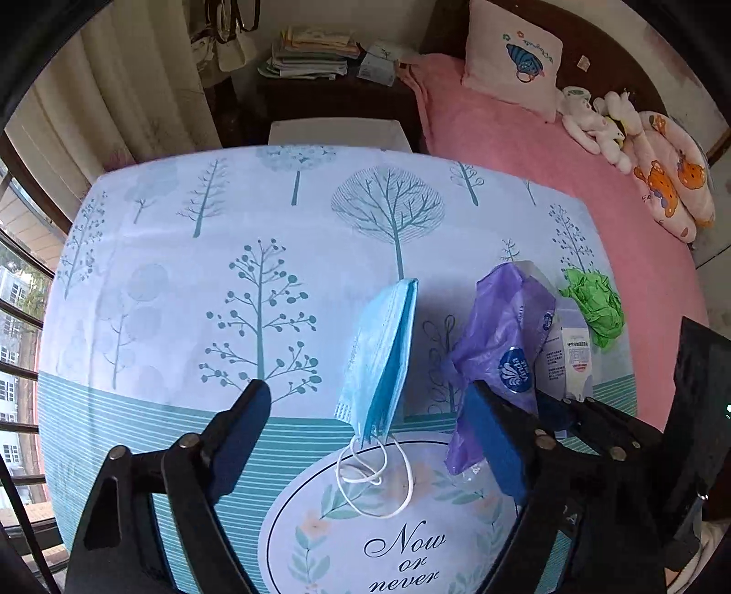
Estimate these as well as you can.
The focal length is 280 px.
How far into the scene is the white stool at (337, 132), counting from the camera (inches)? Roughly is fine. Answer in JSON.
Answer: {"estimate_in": 23}
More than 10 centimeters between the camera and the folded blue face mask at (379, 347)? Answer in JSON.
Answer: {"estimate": true}
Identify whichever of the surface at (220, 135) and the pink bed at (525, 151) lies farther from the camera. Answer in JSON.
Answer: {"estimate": "surface at (220, 135)"}
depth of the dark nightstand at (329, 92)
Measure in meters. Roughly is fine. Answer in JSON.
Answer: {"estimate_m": 0.59}
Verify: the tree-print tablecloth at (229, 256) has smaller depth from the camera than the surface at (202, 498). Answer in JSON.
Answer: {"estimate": false}
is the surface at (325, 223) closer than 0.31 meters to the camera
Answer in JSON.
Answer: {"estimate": true}
